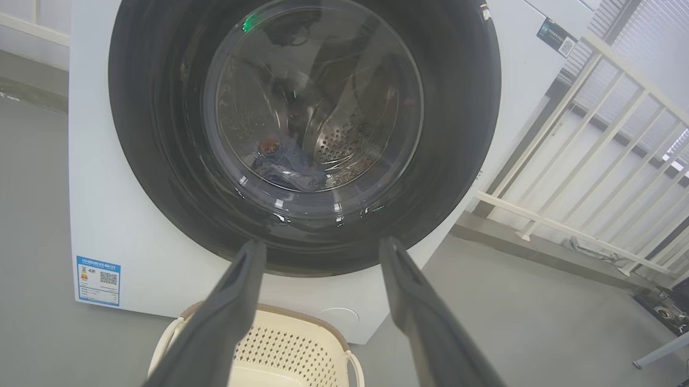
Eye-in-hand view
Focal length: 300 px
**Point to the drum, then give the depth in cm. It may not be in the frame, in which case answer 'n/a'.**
(342, 142), 44.3 cm

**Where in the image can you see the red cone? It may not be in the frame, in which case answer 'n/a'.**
n/a

